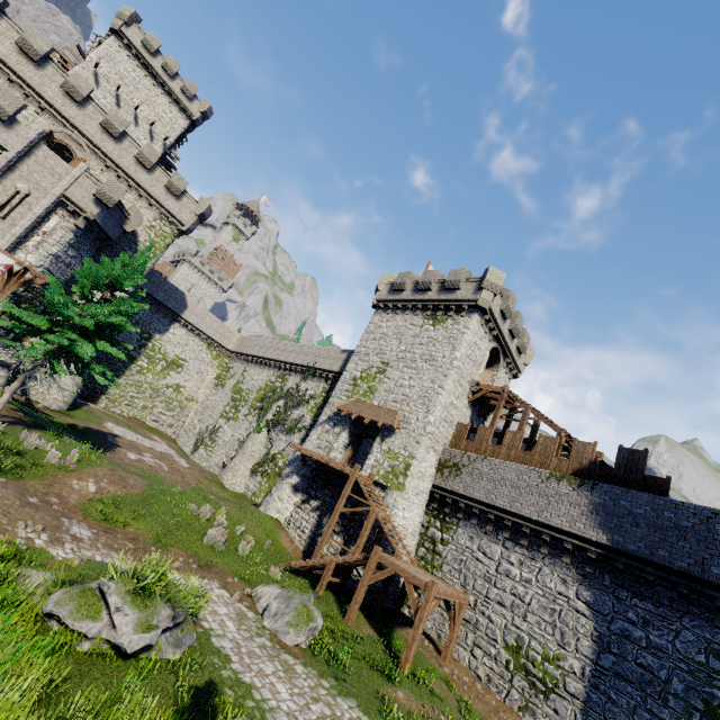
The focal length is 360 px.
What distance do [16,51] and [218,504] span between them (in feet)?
115

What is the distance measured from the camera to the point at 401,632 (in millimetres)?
17078

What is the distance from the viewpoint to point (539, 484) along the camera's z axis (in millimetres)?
18484

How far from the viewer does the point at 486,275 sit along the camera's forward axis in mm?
26016

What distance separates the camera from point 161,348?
43.2 metres

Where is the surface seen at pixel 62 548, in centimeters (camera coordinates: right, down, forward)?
(-876, 555, 1059)

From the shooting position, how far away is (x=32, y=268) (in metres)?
17.3

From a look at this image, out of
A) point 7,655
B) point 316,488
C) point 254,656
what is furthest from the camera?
point 316,488

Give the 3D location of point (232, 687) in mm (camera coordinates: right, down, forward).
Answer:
(-3048, 7828, 8594)

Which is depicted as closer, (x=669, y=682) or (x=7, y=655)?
(x=7, y=655)

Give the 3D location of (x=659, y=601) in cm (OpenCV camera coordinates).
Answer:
(1122, 903, 1348)

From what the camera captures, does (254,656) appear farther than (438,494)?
No

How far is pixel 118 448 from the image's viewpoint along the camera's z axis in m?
27.2

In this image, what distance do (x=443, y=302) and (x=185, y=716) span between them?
25784mm

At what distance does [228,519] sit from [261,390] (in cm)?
2133

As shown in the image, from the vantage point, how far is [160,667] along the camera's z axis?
8070mm

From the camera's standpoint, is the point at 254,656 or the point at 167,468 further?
the point at 167,468

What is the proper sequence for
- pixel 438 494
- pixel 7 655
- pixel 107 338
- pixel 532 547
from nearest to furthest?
pixel 7 655 < pixel 532 547 < pixel 107 338 < pixel 438 494

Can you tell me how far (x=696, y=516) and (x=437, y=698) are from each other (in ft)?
38.8

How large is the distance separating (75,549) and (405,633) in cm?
1446

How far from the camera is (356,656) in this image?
527 inches

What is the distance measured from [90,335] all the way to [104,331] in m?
0.64

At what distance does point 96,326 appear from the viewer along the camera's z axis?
19203 millimetres
